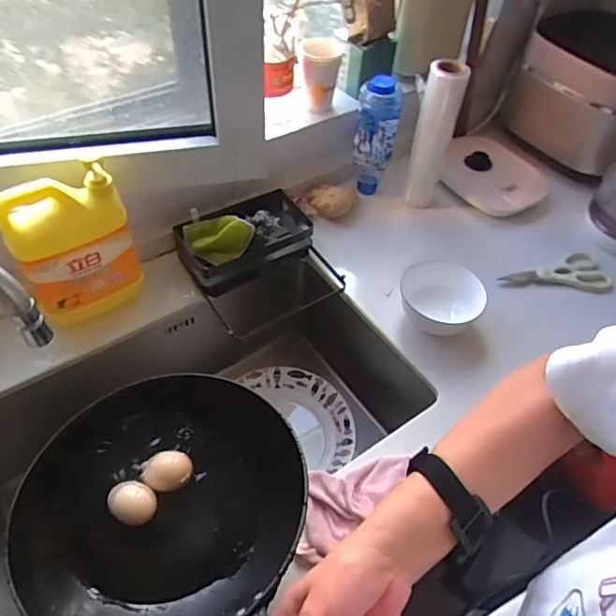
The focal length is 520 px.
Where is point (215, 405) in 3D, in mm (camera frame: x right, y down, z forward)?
(-109, 115, 609)

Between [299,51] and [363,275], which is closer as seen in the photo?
[299,51]

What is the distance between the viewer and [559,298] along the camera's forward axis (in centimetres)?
85.1

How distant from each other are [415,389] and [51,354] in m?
0.568

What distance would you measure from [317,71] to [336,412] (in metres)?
0.584

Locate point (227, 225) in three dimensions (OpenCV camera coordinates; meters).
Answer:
(-0.130, -0.133, 0.831)

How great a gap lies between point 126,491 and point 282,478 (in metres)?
0.168

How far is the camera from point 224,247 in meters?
0.806

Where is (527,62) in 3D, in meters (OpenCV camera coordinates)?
(0.447, -0.500, 1.054)

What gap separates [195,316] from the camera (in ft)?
2.730

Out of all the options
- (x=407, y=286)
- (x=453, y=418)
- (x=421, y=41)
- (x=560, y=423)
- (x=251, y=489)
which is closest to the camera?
(x=560, y=423)

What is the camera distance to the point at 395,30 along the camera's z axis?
94.7 cm

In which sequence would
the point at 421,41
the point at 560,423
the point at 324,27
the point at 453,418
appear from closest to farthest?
the point at 560,423, the point at 453,418, the point at 324,27, the point at 421,41

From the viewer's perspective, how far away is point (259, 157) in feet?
2.923

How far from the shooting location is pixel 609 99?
1.062 m

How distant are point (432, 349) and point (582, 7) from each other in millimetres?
872

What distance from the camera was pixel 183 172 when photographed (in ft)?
2.423

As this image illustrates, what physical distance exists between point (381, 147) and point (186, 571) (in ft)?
2.372

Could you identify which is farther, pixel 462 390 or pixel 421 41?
pixel 421 41

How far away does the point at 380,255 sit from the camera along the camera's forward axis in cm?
97.5

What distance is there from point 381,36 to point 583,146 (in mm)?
519

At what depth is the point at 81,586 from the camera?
0.499 m
